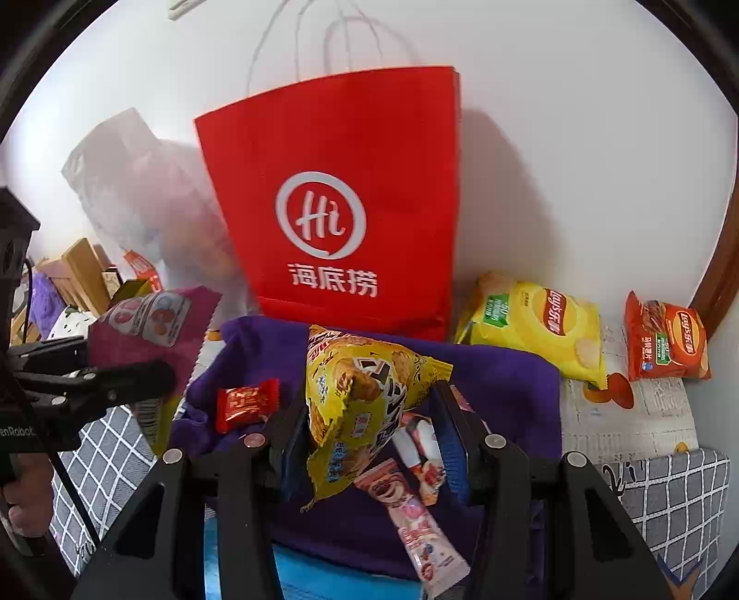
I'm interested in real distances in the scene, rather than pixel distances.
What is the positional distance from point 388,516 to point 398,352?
0.543ft

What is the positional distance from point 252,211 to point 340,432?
23.6 centimetres

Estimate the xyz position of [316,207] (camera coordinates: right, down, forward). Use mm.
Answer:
(-49, -89, 223)

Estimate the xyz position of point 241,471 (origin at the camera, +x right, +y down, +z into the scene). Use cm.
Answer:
(-3.5, 4.2, 6.1)

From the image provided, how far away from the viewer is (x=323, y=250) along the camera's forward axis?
0.25 m

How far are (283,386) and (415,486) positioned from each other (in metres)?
0.17

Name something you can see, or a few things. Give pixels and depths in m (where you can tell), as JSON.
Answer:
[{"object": "small red candy packet", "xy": [246, 404], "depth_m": 0.241}, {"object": "purple cloth", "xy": [499, 378], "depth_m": 0.247}, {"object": "grey checked mat", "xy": [669, 489]}, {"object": "red paper bag", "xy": [342, 203], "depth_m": 0.213}, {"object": "yellow snack bag", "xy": [360, 401], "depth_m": 0.075}]

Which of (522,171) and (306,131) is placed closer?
(306,131)

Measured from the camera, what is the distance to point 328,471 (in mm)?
85

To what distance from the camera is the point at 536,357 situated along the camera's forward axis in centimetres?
24.0

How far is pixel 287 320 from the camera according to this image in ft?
1.02

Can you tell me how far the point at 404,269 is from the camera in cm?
23.7

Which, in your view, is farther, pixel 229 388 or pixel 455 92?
pixel 229 388

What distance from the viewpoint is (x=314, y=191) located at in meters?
0.21

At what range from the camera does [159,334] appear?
0.11 metres

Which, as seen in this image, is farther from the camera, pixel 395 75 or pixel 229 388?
pixel 229 388

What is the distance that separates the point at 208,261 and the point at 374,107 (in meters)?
0.26

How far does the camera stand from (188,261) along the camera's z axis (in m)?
0.28
